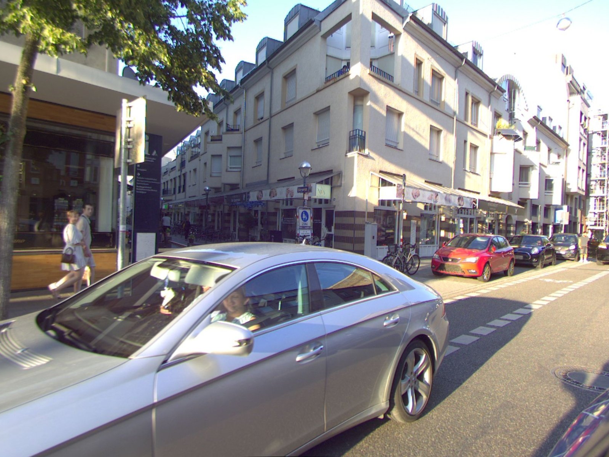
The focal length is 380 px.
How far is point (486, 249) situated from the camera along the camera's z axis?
12.0 m

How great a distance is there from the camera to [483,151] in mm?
23894

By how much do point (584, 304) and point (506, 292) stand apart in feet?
5.65

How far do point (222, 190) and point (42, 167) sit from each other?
14.6m

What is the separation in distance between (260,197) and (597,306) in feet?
47.9

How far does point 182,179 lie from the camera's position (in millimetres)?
42580

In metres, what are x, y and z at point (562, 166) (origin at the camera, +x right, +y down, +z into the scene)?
(23.69, -5.49, 35.57)

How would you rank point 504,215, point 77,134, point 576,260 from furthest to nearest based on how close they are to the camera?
1. point 504,215
2. point 576,260
3. point 77,134

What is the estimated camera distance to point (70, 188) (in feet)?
52.1

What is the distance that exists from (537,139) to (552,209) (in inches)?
339

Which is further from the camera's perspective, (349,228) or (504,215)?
(504,215)

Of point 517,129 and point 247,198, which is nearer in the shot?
point 247,198

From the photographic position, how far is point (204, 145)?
34.5 m

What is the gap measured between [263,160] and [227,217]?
7181 mm

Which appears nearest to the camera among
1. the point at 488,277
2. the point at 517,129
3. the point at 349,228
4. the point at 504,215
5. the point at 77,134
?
the point at 77,134

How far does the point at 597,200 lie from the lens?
50.2 metres

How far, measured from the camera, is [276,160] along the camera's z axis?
21096mm

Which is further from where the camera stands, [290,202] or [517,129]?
[517,129]

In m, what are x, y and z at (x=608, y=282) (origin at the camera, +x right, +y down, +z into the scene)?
(9.30, 1.57, 11.95)

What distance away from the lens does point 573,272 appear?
14857 millimetres

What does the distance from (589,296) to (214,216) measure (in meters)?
26.8

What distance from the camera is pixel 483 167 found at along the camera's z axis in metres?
24.0

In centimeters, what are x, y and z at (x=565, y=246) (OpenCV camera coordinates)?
(1498, 96, 2228)
